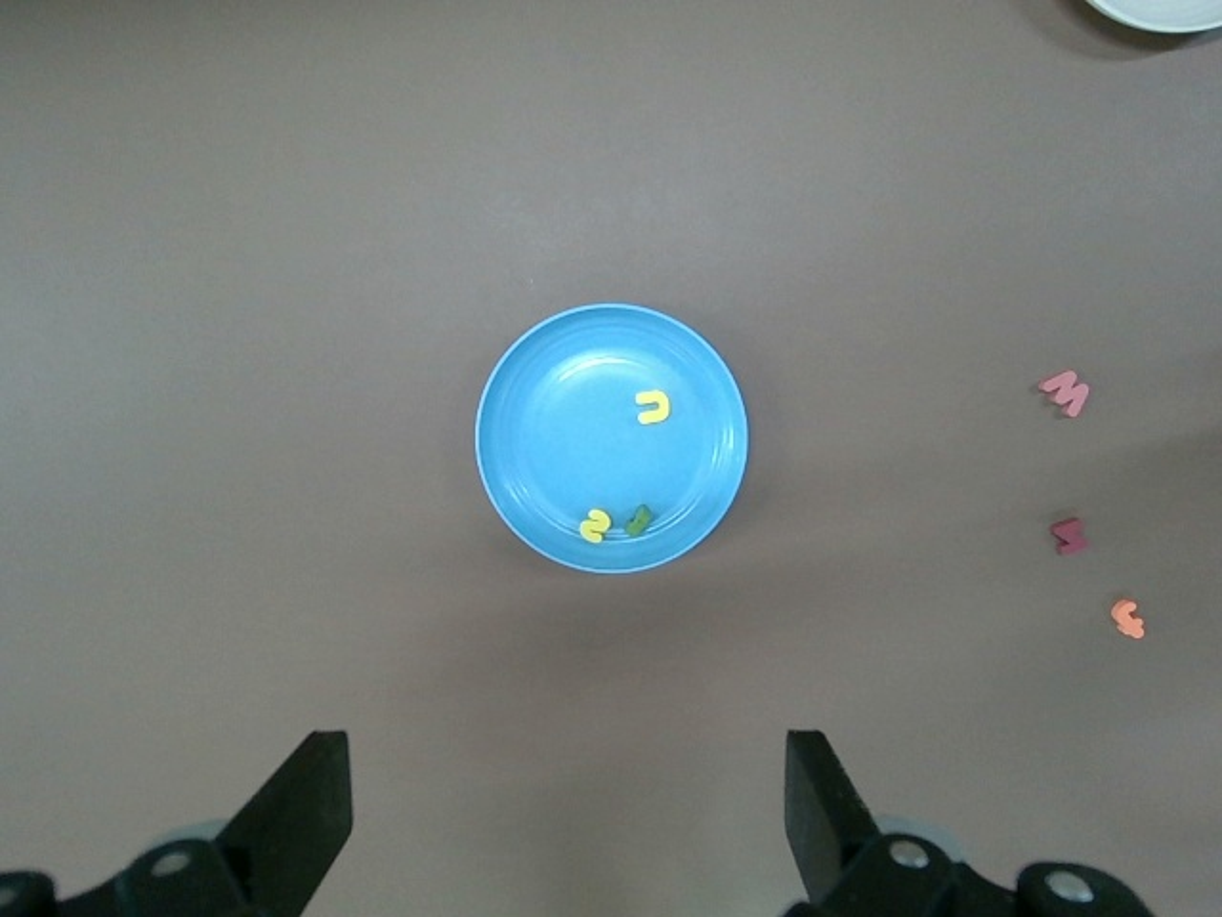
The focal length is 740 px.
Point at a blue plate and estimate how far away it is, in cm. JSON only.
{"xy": [613, 411], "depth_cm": 55.4}
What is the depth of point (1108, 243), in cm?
53.8
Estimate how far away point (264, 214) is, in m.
0.540
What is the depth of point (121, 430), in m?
0.565
